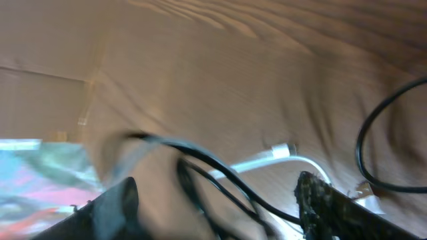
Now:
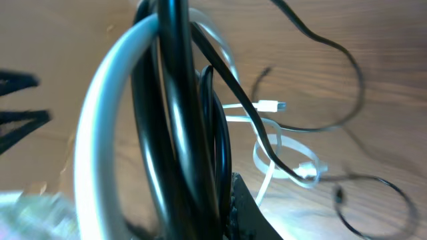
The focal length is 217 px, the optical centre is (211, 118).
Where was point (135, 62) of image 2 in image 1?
moved
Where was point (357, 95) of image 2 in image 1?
out of view
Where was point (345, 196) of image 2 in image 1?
out of view
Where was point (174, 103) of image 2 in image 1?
moved
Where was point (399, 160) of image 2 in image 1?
out of view
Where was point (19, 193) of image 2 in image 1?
[38, 141]
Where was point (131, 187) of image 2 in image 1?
[144, 177]
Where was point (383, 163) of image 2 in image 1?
out of view
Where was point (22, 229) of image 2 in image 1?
[49, 174]
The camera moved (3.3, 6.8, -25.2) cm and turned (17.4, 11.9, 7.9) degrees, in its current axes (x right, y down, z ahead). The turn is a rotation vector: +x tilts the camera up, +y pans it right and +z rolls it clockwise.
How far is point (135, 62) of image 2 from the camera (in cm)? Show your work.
In image 1: it moved, so can't triangulate
Depth ≈ 6.9 cm
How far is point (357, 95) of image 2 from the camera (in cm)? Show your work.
In image 1: out of view, so can't triangulate
Depth ≈ 34.9 cm
